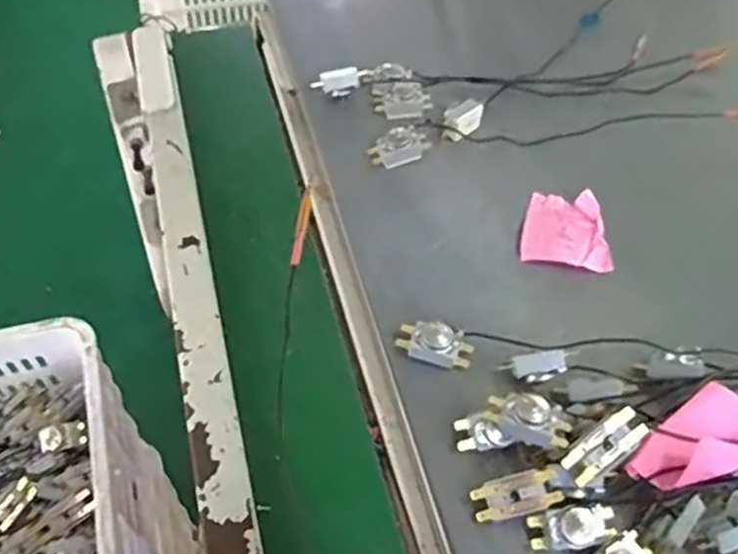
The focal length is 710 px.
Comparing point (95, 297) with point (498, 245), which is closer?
point (498, 245)

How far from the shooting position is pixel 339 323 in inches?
25.25

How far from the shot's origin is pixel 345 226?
692 mm

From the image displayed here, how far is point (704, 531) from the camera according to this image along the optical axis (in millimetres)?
461

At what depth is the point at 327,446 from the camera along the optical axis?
0.56 m

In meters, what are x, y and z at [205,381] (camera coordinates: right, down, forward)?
(-0.136, 0.088, 0.591)

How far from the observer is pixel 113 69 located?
88.1 centimetres

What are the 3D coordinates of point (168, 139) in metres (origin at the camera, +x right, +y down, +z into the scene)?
(-0.212, -0.142, 0.778)

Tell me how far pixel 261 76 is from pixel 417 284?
0.35 meters

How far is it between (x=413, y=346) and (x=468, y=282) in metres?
0.10

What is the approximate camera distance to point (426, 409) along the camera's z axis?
53.8cm

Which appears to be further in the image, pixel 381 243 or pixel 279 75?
pixel 279 75

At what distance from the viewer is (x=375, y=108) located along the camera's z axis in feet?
2.49

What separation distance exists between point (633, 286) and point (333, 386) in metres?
0.28

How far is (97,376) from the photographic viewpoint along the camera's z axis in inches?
29.74

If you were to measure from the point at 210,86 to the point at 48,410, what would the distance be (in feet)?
1.31

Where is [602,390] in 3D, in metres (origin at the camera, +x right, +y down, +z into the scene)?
(0.172, 0.084, 0.518)

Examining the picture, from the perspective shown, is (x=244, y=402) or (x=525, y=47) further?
(x=525, y=47)

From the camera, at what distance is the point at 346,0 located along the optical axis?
0.93m

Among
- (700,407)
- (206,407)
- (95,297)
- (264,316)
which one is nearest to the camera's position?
(700,407)

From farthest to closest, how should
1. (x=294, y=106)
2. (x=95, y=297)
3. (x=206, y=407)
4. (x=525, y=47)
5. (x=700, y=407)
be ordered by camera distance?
1. (x=95, y=297)
2. (x=525, y=47)
3. (x=294, y=106)
4. (x=206, y=407)
5. (x=700, y=407)

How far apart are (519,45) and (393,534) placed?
0.65 meters

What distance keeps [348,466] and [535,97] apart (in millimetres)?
459
